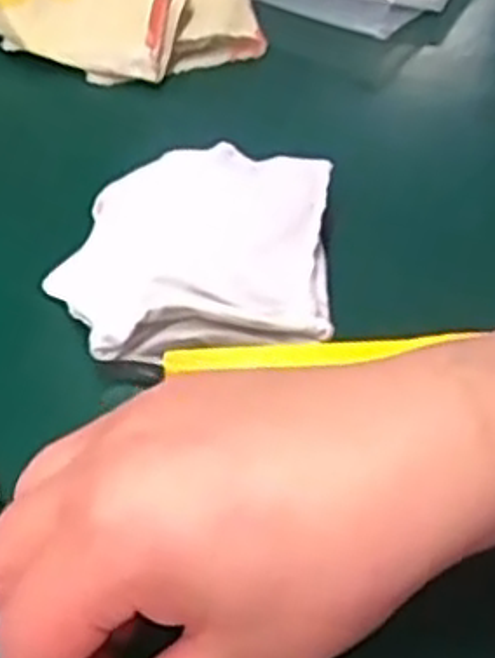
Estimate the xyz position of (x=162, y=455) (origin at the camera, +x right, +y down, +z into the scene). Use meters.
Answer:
(-0.019, 0.028, 0.242)

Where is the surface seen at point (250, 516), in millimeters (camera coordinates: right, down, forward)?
(0, 41, 236)

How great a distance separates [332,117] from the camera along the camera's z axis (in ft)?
1.677

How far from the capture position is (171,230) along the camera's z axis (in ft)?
1.277

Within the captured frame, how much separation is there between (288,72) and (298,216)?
14.4 centimetres

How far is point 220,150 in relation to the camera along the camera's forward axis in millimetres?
414

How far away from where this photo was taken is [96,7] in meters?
0.498

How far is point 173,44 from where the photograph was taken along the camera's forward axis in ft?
1.607

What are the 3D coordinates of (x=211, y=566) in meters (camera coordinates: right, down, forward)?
(-0.008, 0.052, 0.235)

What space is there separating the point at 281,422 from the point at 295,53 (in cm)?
31.0

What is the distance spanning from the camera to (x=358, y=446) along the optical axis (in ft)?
0.799

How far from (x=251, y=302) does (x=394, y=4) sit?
22.6cm

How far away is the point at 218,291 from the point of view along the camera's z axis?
375 millimetres

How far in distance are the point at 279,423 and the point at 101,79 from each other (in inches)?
11.68

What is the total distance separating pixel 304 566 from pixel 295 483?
0.72 inches

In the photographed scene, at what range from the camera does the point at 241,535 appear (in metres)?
0.236

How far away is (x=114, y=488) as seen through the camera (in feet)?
0.788

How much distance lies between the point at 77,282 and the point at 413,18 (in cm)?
24.7
